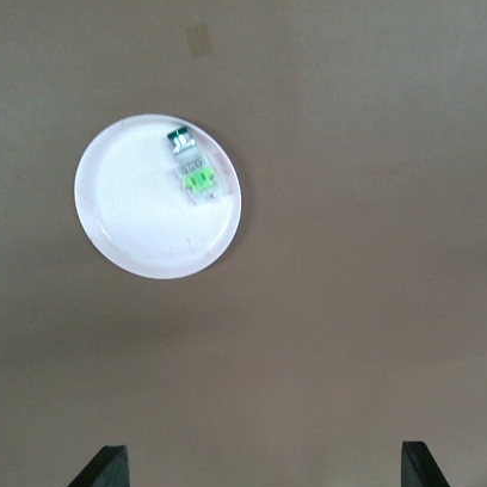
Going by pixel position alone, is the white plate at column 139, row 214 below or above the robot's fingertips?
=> above
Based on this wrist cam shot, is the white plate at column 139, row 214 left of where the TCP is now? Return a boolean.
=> true
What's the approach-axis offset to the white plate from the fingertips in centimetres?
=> approx. 38.8 cm
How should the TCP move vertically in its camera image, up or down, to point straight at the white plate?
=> up
